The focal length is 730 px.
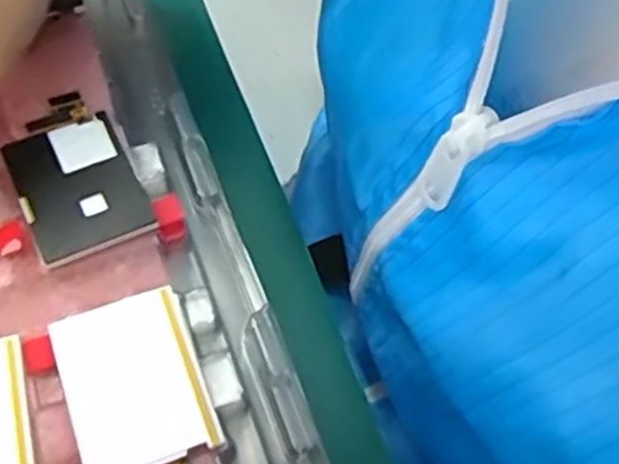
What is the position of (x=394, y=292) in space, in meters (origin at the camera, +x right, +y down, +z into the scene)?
(0.026, 0.018, 0.225)

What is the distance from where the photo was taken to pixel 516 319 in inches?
7.45

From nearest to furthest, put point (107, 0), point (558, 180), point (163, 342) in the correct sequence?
point (558, 180) < point (163, 342) < point (107, 0)

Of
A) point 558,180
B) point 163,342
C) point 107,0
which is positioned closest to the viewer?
point 558,180

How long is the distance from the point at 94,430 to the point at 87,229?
59 millimetres

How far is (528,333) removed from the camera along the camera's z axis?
0.187 m

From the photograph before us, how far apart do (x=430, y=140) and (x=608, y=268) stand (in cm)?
5.4

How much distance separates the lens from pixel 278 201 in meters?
0.329

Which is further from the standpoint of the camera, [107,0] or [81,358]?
[107,0]

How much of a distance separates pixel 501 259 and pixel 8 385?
13.2cm

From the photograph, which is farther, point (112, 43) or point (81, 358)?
point (112, 43)

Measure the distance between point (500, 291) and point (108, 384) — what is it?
105 millimetres

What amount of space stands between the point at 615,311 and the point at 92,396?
0.424ft

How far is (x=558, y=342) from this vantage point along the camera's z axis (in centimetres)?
18.0

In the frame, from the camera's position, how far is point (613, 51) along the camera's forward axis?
0.172 m

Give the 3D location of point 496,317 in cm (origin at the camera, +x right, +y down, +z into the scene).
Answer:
(4.9, 2.2, 19.4)

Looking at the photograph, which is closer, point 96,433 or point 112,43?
point 96,433

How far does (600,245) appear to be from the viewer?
16.9cm

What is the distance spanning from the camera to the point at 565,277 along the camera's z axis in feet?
0.580

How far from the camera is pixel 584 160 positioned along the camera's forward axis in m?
0.171

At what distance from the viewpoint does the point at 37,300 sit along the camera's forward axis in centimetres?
20.7

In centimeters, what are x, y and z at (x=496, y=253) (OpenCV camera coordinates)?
(4.8, 0.5, 18.9)

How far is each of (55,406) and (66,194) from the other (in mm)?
64
